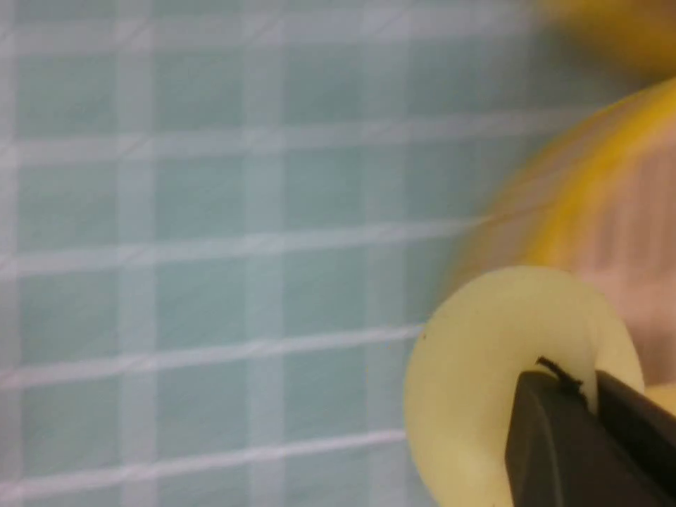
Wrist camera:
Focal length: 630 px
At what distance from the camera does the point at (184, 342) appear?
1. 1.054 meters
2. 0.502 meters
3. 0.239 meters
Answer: 3. 0.239 meters
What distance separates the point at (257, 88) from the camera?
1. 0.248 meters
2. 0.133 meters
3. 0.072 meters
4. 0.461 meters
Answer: 1. 0.248 meters
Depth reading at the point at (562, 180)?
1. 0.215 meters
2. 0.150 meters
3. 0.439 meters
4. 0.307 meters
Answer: 1. 0.215 meters
